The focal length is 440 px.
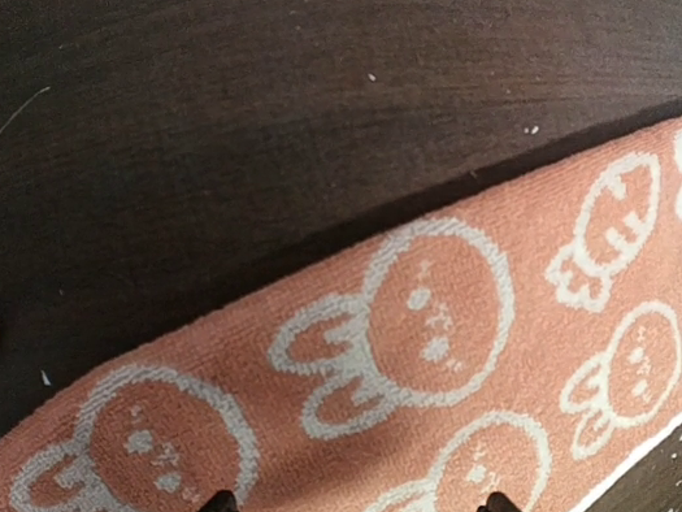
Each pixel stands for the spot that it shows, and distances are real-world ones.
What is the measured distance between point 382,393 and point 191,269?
58mm

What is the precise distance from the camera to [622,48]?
13.7 centimetres

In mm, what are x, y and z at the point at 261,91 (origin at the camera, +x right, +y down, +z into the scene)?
(-21, -43, 108)

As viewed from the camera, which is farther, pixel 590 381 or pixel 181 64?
pixel 590 381

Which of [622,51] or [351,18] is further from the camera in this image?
[622,51]

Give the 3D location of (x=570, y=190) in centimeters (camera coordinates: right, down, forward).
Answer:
(7.0, -2.1, 12.1)

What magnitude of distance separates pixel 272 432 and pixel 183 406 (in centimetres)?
2.3

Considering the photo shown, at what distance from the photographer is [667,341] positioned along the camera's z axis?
0.449 ft

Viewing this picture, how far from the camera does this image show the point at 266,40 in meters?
0.107

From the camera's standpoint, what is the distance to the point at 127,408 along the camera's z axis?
0.301ft

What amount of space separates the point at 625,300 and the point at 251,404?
0.126 metres

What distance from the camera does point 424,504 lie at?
113 mm

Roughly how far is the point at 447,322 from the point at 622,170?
3.30 inches

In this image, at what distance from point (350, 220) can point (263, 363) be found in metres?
0.043

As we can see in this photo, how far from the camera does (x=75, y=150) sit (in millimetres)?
97

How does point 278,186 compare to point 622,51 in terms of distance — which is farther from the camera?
point 622,51

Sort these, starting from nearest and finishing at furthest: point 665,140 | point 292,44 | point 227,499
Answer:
point 227,499 < point 292,44 < point 665,140

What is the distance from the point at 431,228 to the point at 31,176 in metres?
0.107

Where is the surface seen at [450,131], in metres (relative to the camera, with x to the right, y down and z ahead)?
(0.031, -0.036, 0.120)

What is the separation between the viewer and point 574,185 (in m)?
0.121

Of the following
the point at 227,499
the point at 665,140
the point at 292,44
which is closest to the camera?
the point at 227,499

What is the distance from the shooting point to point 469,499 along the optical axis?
0.384 feet

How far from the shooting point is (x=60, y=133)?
0.313 ft
